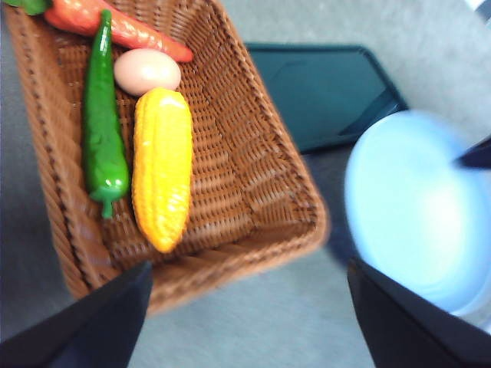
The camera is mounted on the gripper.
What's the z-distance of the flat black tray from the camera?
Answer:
48.3 cm
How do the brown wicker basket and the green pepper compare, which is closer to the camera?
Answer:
the green pepper
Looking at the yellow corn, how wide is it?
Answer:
4.4 cm
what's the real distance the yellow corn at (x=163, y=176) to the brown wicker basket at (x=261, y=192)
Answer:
10.1 cm
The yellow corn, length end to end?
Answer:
13.3 cm
